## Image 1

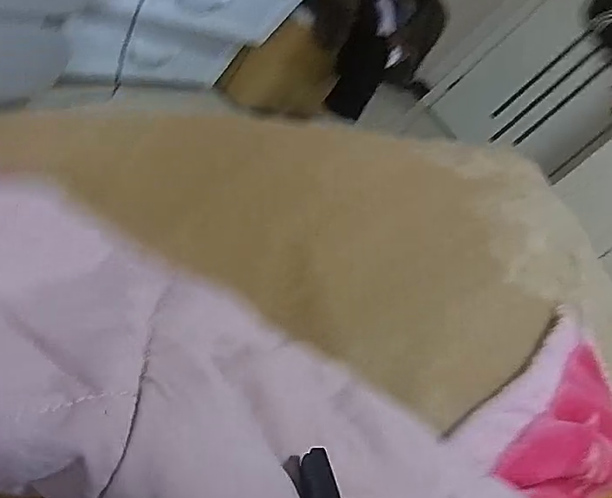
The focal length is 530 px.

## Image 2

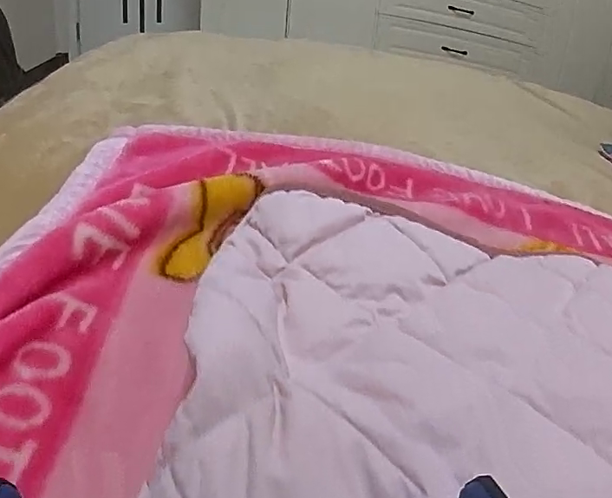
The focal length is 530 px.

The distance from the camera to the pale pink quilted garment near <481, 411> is 0.21 m.
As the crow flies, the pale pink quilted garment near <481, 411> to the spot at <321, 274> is 0.12 m.
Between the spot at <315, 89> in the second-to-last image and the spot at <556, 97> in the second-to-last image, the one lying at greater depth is the spot at <556, 97> in the second-to-last image.
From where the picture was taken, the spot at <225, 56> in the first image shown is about 1.34 m away.
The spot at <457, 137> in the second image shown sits 0.91 m from the camera.
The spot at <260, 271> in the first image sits 0.30 m from the camera.
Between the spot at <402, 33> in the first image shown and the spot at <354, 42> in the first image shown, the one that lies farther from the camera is the spot at <402, 33> in the first image shown.
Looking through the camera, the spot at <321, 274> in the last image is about 0.29 m away.
